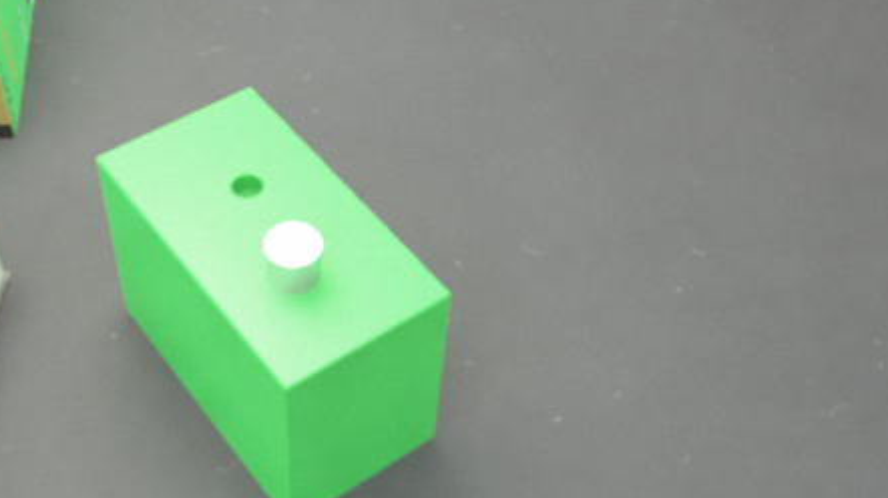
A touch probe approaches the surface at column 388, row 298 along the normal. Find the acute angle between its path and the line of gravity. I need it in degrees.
About 0 degrees
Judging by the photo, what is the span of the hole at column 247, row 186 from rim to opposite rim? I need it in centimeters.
About 0.9 centimetres
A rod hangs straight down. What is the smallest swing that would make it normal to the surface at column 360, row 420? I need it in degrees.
About 90 degrees
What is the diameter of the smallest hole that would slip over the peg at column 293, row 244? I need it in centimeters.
About 1.4 centimetres
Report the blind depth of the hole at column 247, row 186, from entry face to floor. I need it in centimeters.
About 0.6 centimetres
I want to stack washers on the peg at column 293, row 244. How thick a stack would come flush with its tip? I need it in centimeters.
About 1.1 centimetres
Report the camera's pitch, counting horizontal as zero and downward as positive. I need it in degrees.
About 49 degrees
